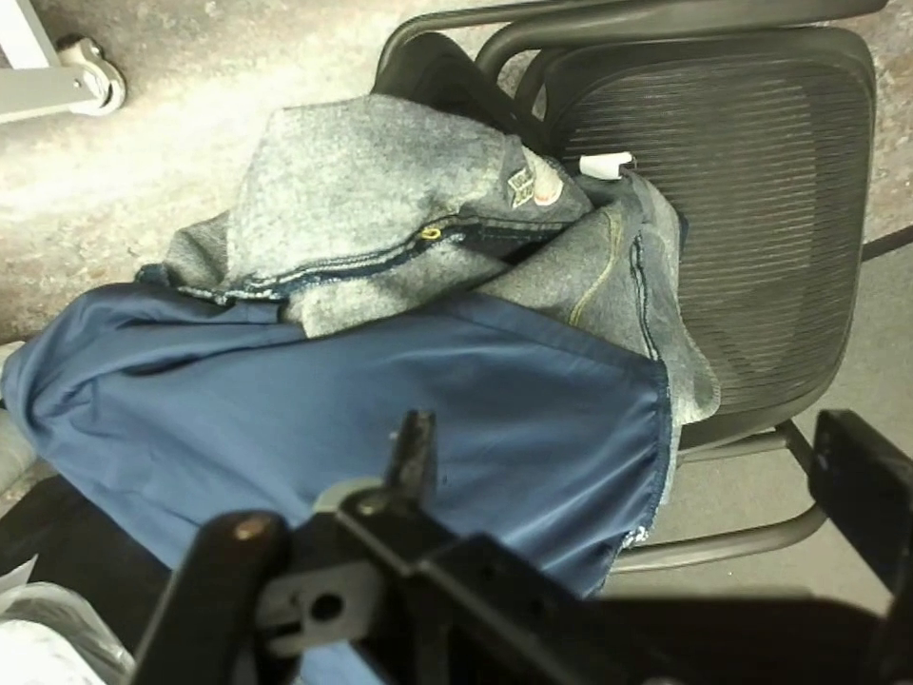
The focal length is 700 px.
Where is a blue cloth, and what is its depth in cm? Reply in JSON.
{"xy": [202, 415], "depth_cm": 31.3}
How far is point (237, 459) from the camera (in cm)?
32.0
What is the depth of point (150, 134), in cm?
113.4
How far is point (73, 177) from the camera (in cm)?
114.9
